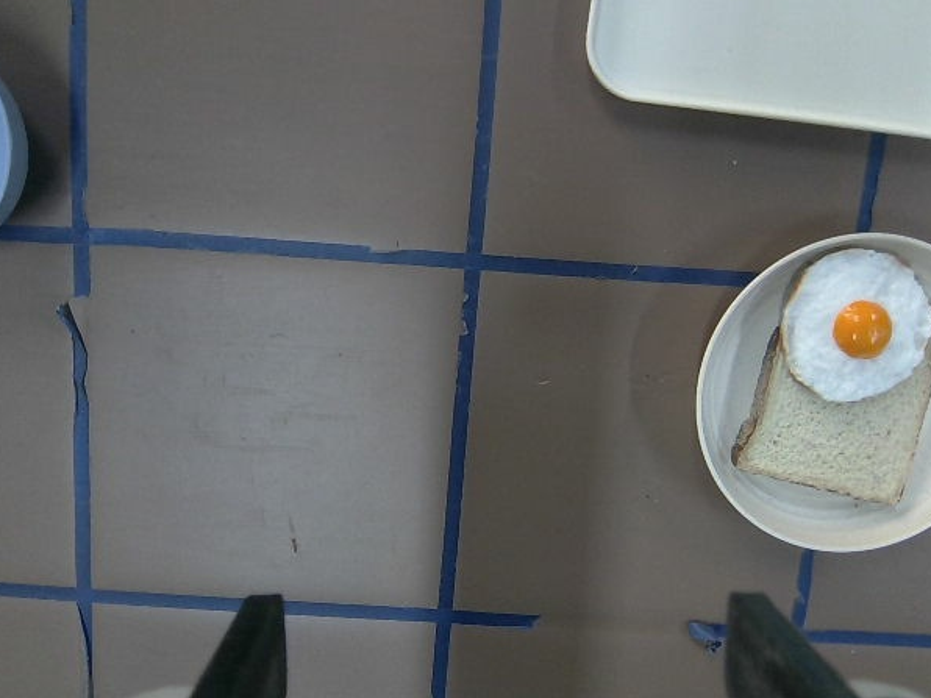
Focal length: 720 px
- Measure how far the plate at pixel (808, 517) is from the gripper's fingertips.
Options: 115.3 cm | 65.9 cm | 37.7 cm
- 37.7 cm
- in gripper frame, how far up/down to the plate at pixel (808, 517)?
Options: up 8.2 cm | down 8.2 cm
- down 8.2 cm
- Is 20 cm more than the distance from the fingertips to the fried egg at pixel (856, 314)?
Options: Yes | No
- No
